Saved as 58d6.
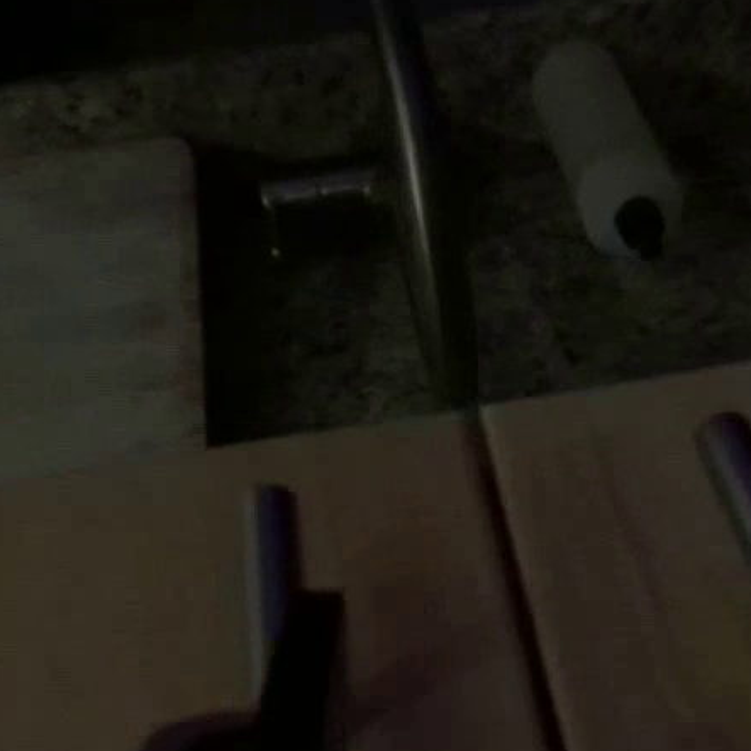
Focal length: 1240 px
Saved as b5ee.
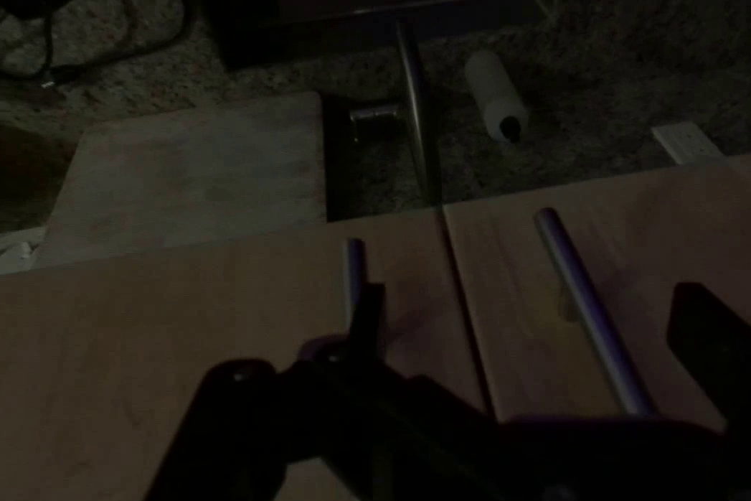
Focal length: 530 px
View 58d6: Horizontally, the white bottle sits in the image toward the right.
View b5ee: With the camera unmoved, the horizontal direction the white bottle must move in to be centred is left.
